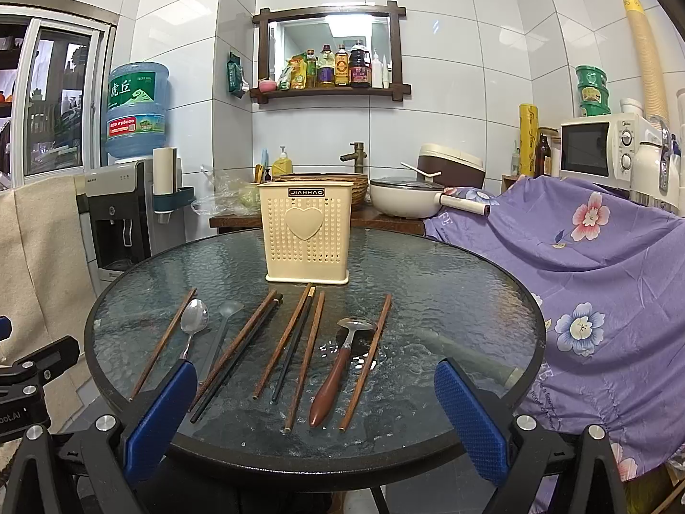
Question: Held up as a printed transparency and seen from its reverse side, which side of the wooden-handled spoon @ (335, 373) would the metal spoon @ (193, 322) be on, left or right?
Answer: right

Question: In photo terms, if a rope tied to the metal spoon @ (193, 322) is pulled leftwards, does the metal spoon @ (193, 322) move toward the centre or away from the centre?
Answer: away from the centre

